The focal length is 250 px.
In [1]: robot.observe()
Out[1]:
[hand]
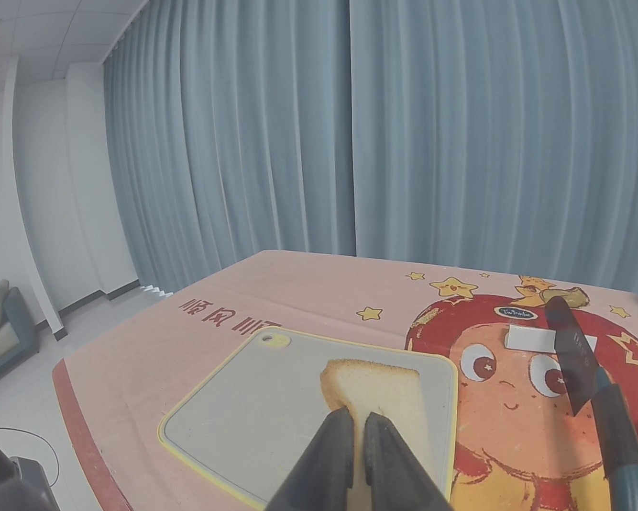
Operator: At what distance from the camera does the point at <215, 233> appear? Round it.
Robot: 1.66 m
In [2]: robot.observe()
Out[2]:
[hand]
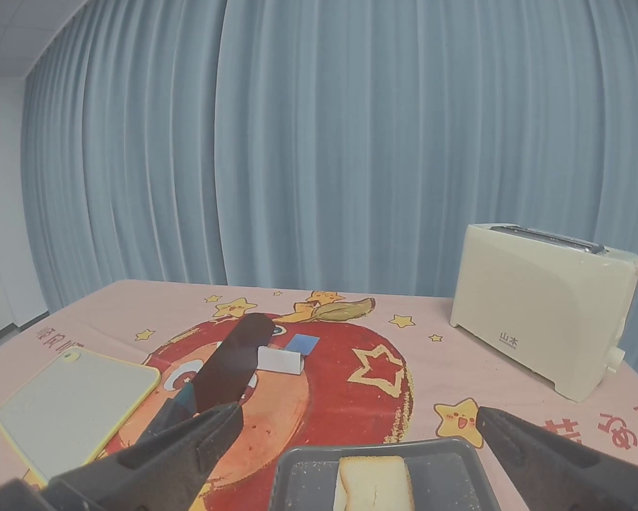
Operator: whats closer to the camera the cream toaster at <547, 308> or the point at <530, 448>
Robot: The point at <530, 448>
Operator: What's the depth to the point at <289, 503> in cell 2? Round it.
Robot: 0.12 m
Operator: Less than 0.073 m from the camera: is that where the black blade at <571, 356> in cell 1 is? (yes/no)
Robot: No
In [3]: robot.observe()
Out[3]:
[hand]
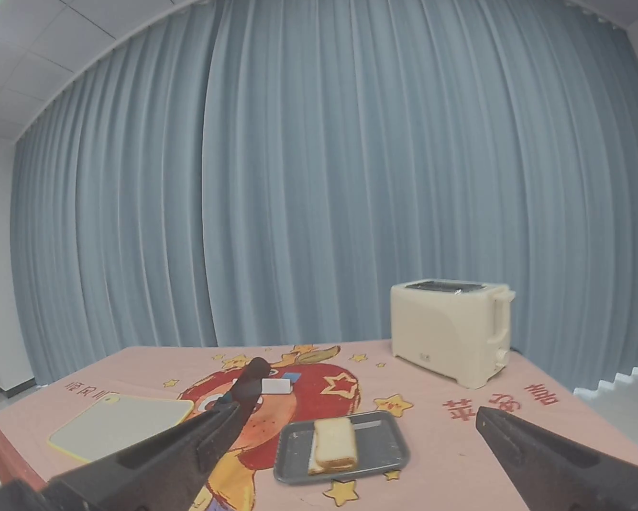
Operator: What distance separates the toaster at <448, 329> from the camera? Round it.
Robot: 0.36 m
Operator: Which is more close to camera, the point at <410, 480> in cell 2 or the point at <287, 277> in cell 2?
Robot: The point at <410, 480> in cell 2
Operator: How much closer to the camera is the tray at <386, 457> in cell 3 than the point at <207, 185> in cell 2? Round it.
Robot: 0.85 m
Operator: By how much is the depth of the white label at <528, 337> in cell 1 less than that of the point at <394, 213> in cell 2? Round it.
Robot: 0.70 m
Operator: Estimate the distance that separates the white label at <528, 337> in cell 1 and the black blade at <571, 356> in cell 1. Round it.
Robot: 0.06 m
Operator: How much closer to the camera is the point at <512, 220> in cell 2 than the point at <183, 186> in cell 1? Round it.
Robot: 0.89 m
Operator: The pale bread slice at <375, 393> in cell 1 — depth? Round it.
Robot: 0.09 m
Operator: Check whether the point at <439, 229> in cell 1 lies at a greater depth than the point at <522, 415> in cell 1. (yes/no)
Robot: Yes
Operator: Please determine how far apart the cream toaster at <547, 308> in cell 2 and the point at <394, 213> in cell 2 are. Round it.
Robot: 0.75 m
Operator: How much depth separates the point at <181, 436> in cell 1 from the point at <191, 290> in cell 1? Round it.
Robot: 0.34 m
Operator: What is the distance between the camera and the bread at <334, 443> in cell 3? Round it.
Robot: 0.24 m
